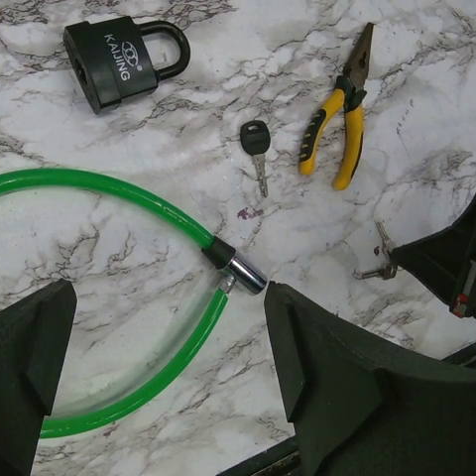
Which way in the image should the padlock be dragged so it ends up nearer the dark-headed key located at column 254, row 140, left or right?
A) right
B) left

A

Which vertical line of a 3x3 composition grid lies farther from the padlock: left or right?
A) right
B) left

A

